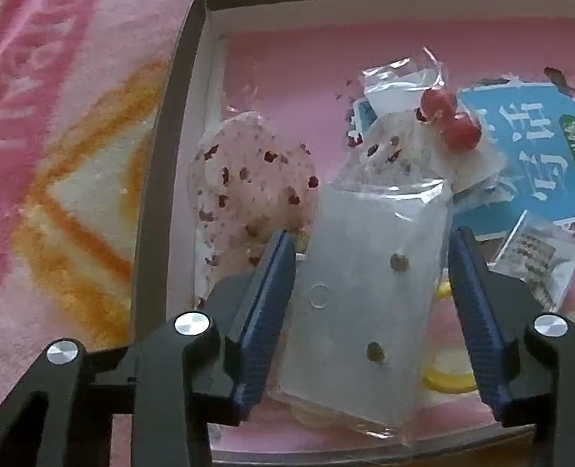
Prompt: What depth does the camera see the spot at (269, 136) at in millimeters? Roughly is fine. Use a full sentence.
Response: From where the picture was taken, the spot at (269, 136) is about 152 mm away.

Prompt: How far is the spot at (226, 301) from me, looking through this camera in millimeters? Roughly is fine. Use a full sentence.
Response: In this image, the depth of the spot at (226, 301) is roughly 98 mm.

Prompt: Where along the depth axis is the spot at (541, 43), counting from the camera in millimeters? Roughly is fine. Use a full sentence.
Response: In this image, the depth of the spot at (541, 43) is roughly 217 mm.

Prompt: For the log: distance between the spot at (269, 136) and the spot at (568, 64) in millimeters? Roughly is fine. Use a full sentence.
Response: As the crow flies, the spot at (269, 136) to the spot at (568, 64) is 188 mm.

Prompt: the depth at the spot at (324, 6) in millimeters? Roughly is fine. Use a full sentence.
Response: Relative to the camera, the spot at (324, 6) sits at a depth of 226 mm.

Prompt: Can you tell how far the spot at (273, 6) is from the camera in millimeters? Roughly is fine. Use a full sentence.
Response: The spot at (273, 6) sits 226 mm from the camera.

